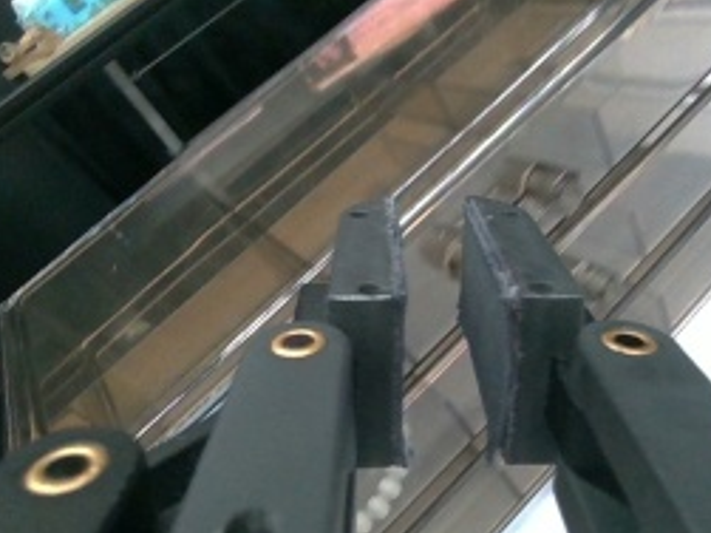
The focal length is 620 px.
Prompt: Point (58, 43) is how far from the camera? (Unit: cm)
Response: 102.3 cm

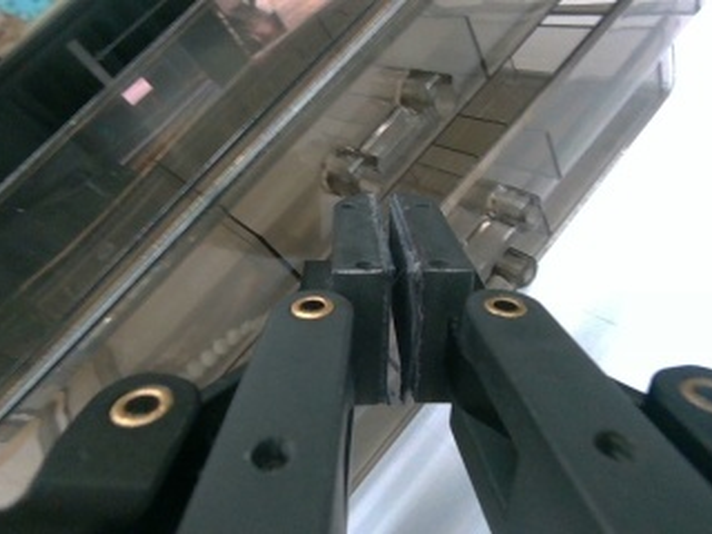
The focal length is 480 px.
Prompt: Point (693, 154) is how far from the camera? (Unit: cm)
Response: 16.6 cm

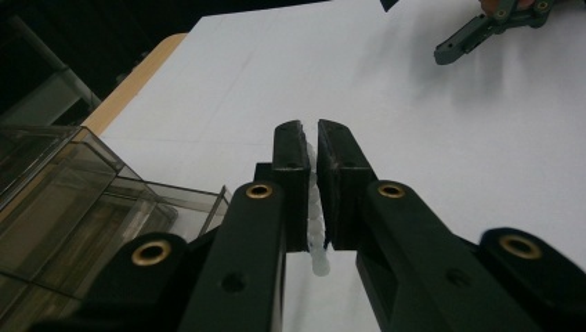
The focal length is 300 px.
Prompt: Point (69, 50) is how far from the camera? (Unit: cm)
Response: 167.2 cm

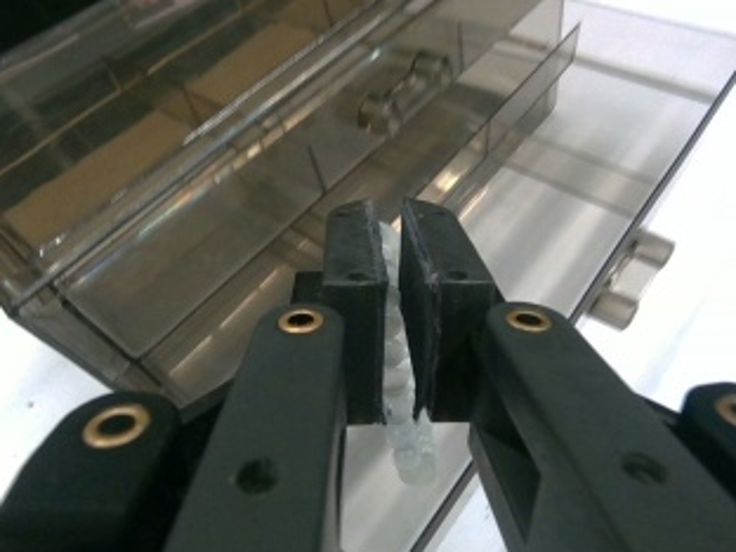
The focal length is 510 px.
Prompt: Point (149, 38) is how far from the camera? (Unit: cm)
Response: 21.7 cm

